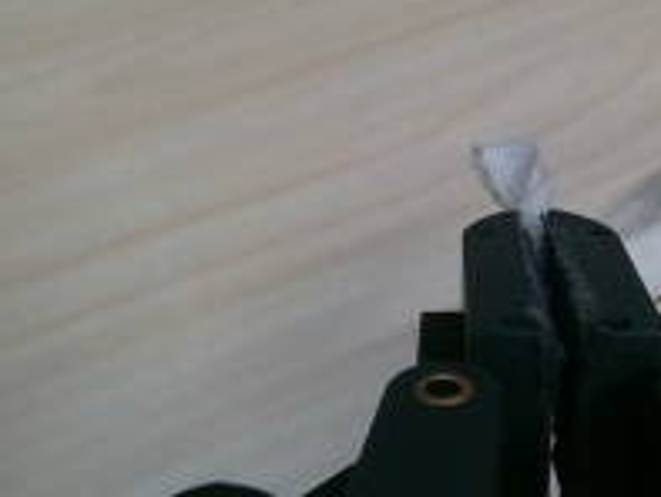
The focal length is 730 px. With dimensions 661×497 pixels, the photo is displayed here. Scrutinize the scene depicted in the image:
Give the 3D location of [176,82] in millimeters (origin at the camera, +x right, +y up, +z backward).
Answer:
(-40, 45, -207)

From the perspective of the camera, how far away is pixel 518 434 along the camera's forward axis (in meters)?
0.078

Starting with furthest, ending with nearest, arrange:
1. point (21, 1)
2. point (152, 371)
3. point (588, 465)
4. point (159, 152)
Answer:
1. point (21, 1)
2. point (159, 152)
3. point (152, 371)
4. point (588, 465)

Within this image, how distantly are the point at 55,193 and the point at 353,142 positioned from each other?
7.2cm

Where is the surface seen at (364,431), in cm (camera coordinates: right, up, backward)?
(0.7, -3.7, -15.1)

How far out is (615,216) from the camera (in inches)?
6.90

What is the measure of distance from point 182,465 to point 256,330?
0.031 metres

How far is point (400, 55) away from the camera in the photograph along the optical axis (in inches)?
8.25

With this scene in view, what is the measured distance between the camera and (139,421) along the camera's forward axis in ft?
0.512

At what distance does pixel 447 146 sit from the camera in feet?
0.626

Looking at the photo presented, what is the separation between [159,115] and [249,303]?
0.062 m

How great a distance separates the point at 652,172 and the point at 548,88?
0.039 m

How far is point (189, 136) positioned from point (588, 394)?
14.3 cm

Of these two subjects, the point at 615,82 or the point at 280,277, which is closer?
the point at 280,277

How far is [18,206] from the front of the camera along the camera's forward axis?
186 mm

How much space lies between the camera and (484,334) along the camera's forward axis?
3.06 inches

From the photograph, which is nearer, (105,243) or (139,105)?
(105,243)

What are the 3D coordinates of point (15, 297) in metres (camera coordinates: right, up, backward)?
(-0.067, -0.010, -0.173)

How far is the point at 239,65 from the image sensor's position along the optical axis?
21.0 cm

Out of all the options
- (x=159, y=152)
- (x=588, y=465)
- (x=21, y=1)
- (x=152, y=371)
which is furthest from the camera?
(x=21, y=1)

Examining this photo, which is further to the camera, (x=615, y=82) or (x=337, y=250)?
(x=615, y=82)

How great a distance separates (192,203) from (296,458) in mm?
68

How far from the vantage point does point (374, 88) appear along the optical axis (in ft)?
0.665
